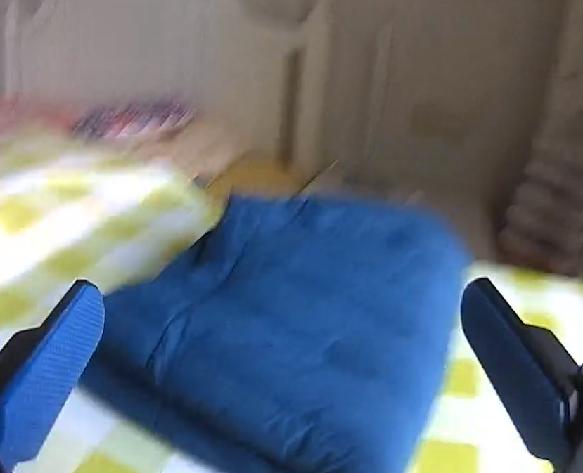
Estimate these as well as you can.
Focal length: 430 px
Question: If I'm looking through this camera, how far away is the spot at (x=125, y=6)?
A. 727mm B. 2256mm C. 1281mm D. 3976mm
Answer: C.

Question: the depth at the spot at (x=456, y=414)?
A. 643mm B. 210mm C. 368mm D. 120mm
Answer: C.

Question: Check which of the spot at (x=561, y=386) and the spot at (x=82, y=17) is farther from the camera.
A. the spot at (x=82, y=17) B. the spot at (x=561, y=386)
Answer: A.

Question: Less than 60mm from the camera: is that where the spot at (x=497, y=335) is?
A. Yes B. No
Answer: B.

Question: farther from camera: the spot at (x=387, y=369) than the spot at (x=285, y=156)?
A. Yes B. No
Answer: B.

Question: How far do you reckon the spot at (x=387, y=369) is from the spot at (x=285, y=156)?
A. 1104mm B. 2363mm
Answer: A.

